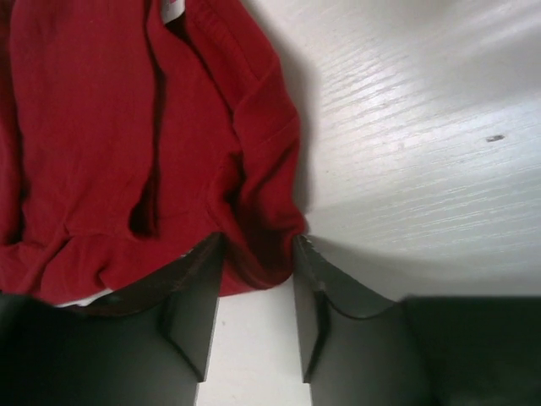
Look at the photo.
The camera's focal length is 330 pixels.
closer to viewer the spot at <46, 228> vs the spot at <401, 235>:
spot at <401, 235>
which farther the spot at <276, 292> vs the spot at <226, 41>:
spot at <276, 292>
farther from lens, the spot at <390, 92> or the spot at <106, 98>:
spot at <106, 98>
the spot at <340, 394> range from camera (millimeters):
68
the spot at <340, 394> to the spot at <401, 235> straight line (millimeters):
71
